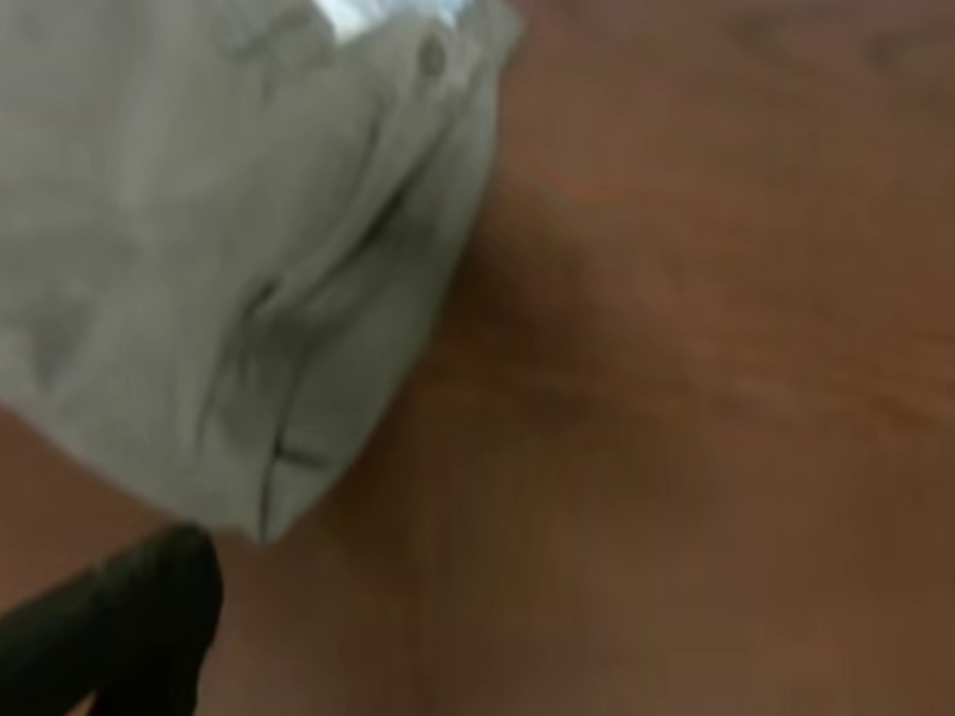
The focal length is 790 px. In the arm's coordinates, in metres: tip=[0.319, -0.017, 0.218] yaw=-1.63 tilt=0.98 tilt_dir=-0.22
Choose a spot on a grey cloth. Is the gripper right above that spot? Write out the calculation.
Grey cloth: pixel (152, 137)
Where the gripper would land: (443, 664)
Offset right in the picture ≈ -0.145 m
Offset up in the picture ≈ 0.197 m
Picture right, in the arm's axes = (cos(yaw), sin(yaw)) = (cos(-1.63), sin(-1.63)) = (-0.059, -0.998)
Picture up, in the arm's axes = (-sin(yaw), cos(yaw)) = (0.998, -0.059)
Move = offset right · picture right + offset up · picture up = -0.145 · (-0.059, -0.998) + 0.197 · (0.998, -0.059) = (0.205, 0.133) m
Target = tip + move = (0.319, -0.017) + (0.205, 0.133) = (0.524, 0.116) m
Length of the move = √(0.205² + 0.133²) = 0.244 m
Lined up (within 0.02 m)? 0.244 ≥ 0.02, so no
